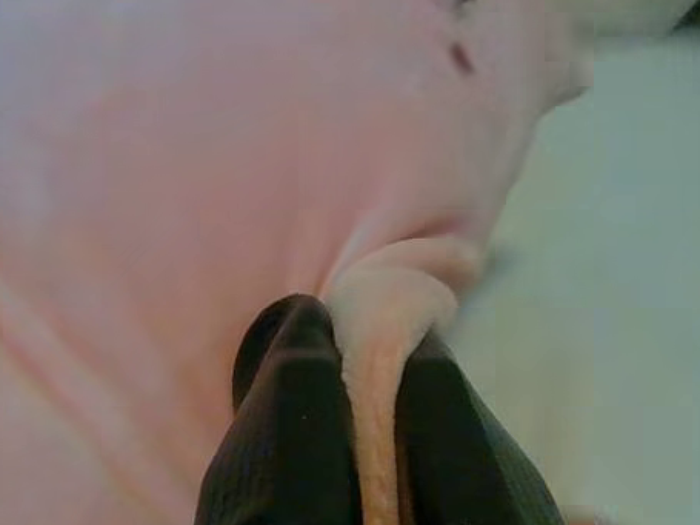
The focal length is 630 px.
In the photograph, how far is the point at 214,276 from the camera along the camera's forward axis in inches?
4.29

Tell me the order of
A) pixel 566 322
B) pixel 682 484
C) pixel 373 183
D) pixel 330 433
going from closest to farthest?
pixel 330 433, pixel 373 183, pixel 682 484, pixel 566 322

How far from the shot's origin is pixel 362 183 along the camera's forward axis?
122 mm

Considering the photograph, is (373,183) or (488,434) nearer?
(488,434)

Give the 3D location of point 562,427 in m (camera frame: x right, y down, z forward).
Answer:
(0.102, 0.080, 0.308)

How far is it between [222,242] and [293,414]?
0.056 m

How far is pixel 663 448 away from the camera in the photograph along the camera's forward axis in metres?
0.304

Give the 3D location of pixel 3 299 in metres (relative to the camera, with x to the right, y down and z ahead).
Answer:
(-0.058, 0.006, 0.099)

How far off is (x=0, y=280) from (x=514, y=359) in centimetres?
28.9

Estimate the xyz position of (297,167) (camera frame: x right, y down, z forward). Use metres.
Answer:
(-0.011, -0.019, 0.124)

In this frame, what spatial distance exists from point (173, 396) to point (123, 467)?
1.3cm

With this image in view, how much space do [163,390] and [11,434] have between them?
23 millimetres

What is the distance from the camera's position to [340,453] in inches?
2.39

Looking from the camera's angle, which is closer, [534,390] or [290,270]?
[290,270]

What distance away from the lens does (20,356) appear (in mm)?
95

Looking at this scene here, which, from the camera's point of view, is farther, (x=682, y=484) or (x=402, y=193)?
(x=682, y=484)

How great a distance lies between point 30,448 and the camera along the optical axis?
0.089 metres

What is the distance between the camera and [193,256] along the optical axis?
0.110m

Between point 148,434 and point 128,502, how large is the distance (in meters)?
0.010

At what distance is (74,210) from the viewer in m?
0.109

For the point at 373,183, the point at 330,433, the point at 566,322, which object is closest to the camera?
the point at 330,433

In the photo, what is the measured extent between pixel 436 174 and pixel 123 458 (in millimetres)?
79

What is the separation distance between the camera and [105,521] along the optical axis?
0.282 ft
